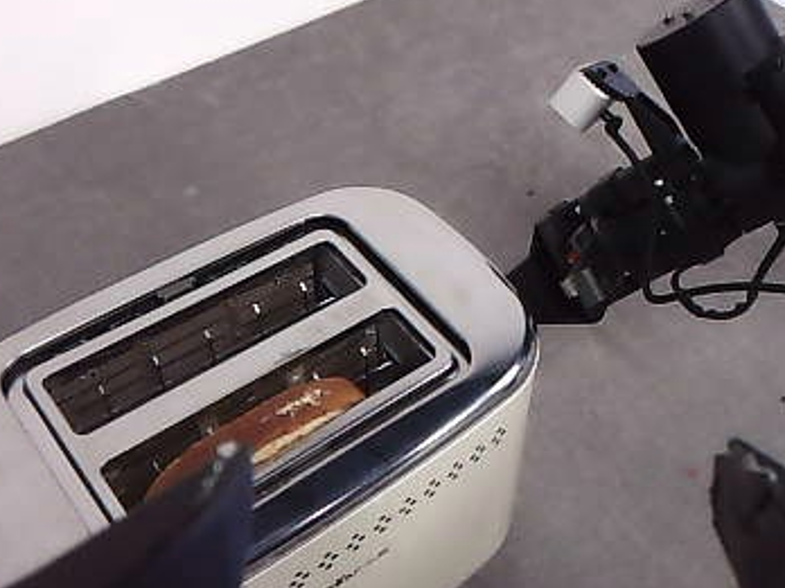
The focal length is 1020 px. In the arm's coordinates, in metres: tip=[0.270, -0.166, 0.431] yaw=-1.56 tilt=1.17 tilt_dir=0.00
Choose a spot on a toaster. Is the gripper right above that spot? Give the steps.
Toaster: at (43, 440)
Where the gripper would land: below the picture
Gap right in the picture ≈ -0.170 m
Gap up in the picture ≈ 0.173 m
Picture right, in the arm's axes = (cos(yaw), sin(yaw)) = (cos(-1.56), sin(-1.56)) = (0.011, -1.000)
Picture up, in the arm's axes = (-sin(yaw), cos(yaw)) = (1.000, 0.011)
Move = gap right * picture right + gap up * picture up = -0.170 * (0.011, -1.000) + 0.173 * (1.000, 0.011) = (0.171, 0.172) m
Goal = tip + move = (0.270, -0.166) + (0.171, 0.172) = (0.441, 0.006) m
Distance to move = sqrt(0.171^2 + 0.172^2) = 0.243 m
Lined up (within 0.02 m)? 0.243 >= 0.02, so no
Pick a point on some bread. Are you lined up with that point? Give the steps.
Bread: at (274, 426)
Where the gripper would land: below the picture
Gap right in the picture ≈ -0.082 m
Gap up in the picture ≈ 0.187 m
Picture right, in the arm's axes = (cos(yaw), sin(yaw)) = (cos(-1.56), sin(-1.56)) = (0.011, -1.000)
Picture up, in the arm's axes = (-sin(yaw), cos(yaw)) = (1.000, 0.011)
Move = gap right * picture right + gap up * picture up = -0.082 * (0.011, -1.000) + 0.187 * (1.000, 0.011) = (0.186, 0.084) m
Goal = tip + move = (0.270, -0.166) + (0.186, 0.084) = (0.456, -0.082) m
Distance to move = sqrt(0.186^2 + 0.084^2) = 0.204 m
Lined up (within 0.02 m)? 0.204 >= 0.02, so no
